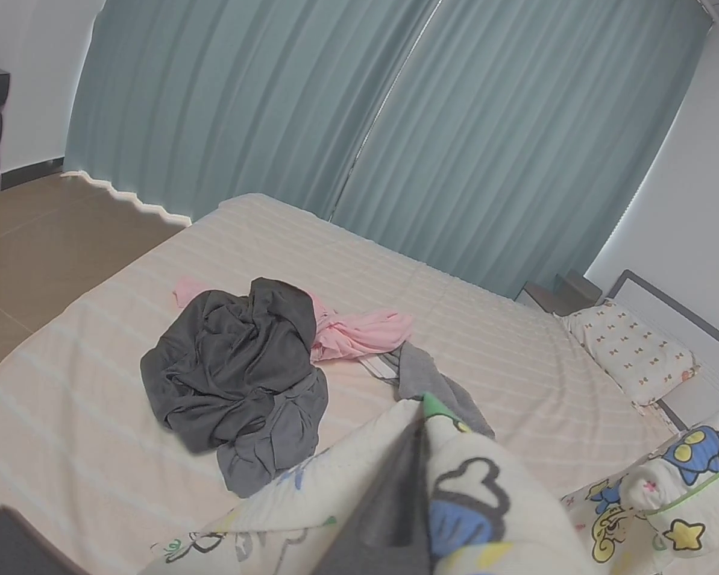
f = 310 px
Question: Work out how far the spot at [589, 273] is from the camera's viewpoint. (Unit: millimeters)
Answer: 1705 mm.

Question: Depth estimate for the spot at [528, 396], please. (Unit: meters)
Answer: It's about 0.758 m away.

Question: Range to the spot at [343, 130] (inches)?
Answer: About 54.9 in.

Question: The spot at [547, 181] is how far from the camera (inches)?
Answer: It's roughly 57.6 in from the lens.

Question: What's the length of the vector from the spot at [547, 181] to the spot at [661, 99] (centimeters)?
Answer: It's about 101.9 cm.

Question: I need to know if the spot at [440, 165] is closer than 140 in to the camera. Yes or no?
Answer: yes

